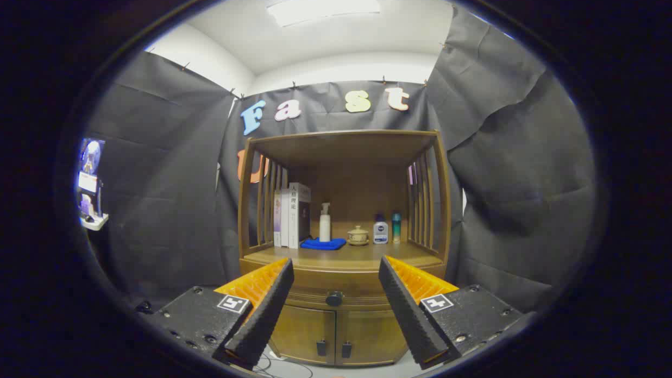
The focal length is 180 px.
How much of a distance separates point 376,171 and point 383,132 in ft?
1.026

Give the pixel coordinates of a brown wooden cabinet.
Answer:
(342,253)

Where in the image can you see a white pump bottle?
[325,222]

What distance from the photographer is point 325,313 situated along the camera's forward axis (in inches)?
12.77

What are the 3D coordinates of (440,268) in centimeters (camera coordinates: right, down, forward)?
(24.1, 21.1, 31.1)

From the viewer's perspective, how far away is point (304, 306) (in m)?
0.336

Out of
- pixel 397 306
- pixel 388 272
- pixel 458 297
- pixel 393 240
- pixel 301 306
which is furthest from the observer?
pixel 393 240

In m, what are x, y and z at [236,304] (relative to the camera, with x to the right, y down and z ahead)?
(-0.050, 0.066, 0.056)

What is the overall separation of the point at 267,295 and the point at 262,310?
1.8cm

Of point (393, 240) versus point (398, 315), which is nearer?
point (398, 315)

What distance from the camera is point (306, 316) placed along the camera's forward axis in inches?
12.84

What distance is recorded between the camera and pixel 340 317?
1.042 ft

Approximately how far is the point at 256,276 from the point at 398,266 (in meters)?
0.109

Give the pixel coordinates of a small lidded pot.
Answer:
[358,235]

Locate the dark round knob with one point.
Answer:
(334, 299)

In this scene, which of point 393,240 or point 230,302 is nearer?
point 230,302

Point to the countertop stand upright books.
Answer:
(293, 215)

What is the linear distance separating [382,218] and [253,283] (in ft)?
2.004

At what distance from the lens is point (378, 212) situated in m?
0.695

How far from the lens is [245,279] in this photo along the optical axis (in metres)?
0.093

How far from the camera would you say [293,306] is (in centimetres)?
33.8

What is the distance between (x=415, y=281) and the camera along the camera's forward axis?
0.094m
